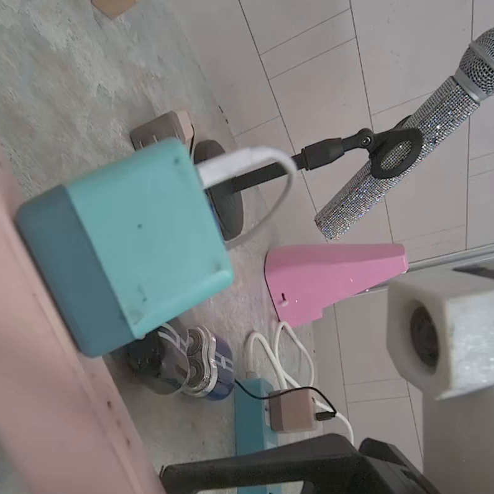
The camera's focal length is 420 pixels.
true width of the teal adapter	42 mm
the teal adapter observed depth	96 mm
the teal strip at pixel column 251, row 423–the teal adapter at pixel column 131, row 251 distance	356 mm
